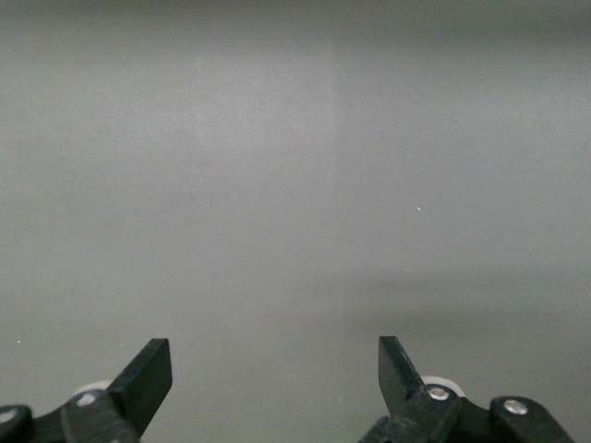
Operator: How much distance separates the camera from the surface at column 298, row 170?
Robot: about 55.9 centimeters
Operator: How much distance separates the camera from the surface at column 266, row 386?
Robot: about 60.5 centimeters
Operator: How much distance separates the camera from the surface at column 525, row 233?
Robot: about 54.8 centimeters
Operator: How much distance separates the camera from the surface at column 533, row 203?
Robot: about 54.2 centimeters
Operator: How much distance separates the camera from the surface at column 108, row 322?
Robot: about 61.1 centimeters
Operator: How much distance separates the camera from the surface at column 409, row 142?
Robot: about 54.3 centimeters
